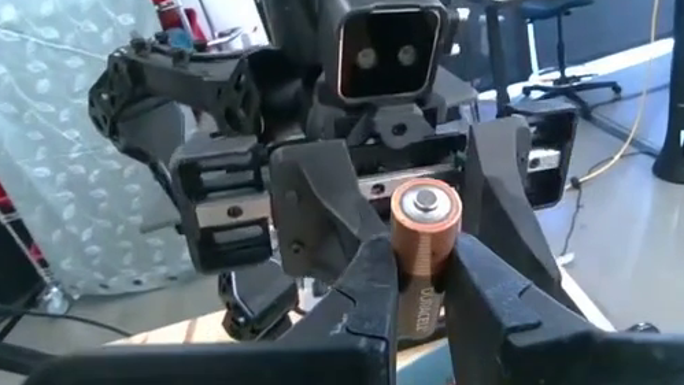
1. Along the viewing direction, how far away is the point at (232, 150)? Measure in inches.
Approx. 6.9 in.
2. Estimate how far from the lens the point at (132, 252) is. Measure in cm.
Approx. 237.0 cm.
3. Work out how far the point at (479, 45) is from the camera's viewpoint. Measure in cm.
Approx. 314.1 cm.
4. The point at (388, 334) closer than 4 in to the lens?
Yep.
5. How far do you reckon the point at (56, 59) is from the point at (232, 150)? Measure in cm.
Approx. 220.5 cm.
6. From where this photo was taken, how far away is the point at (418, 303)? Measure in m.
Approx. 0.101 m.
